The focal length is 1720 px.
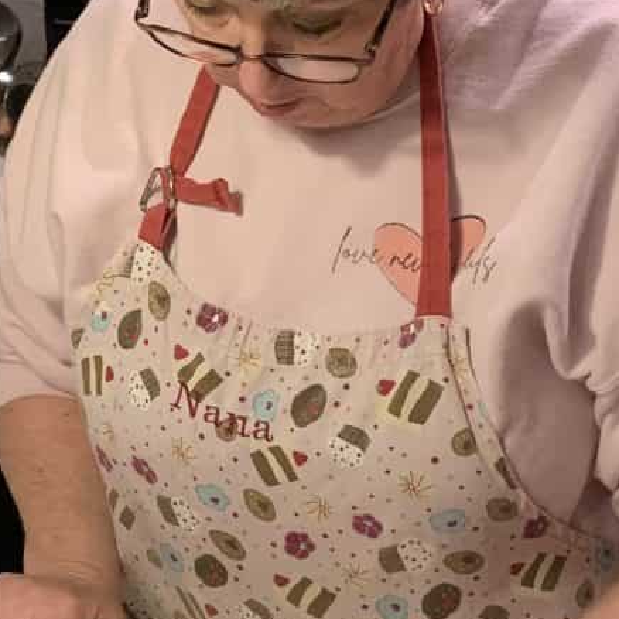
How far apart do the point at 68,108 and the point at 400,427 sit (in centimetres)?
35

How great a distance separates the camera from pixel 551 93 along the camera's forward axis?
1.06 metres

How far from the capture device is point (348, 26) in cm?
100

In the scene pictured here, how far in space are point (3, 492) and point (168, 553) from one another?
3.24ft

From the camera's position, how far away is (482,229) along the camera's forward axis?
1.06 meters

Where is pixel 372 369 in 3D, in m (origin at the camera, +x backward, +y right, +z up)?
(-1.06, 0.04, -0.04)

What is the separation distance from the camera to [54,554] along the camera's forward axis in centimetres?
121

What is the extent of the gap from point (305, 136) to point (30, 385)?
0.31 metres

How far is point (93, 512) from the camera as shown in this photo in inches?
48.8

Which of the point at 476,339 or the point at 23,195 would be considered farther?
the point at 23,195

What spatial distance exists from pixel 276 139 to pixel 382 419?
0.20m

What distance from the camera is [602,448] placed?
107 cm

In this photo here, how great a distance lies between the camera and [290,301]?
1.09 metres

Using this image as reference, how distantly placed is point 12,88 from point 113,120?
1244mm

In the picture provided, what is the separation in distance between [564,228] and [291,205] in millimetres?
183

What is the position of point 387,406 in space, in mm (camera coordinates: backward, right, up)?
(-1056, 48, -59)

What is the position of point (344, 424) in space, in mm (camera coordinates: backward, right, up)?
(-1067, 21, -71)

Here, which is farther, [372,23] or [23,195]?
[23,195]

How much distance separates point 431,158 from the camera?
3.51ft

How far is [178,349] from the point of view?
3.69ft
